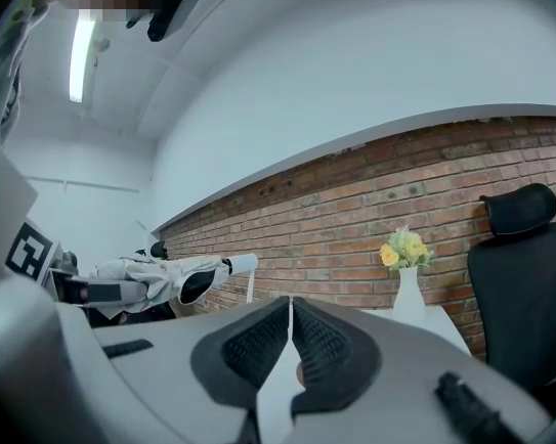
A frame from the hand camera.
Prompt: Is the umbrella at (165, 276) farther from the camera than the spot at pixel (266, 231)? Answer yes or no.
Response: no

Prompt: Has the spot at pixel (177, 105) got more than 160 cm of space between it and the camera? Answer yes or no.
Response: yes

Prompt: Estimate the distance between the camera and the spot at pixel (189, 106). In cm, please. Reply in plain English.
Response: 158.8 cm from the camera.

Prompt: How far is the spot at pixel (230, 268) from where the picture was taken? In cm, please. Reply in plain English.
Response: The spot at pixel (230, 268) sits about 25.1 cm away.

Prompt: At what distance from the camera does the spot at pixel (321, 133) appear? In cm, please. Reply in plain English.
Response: The depth is 56.3 cm.

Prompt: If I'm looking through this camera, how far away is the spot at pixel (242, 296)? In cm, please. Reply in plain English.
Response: About 99.8 cm from the camera.

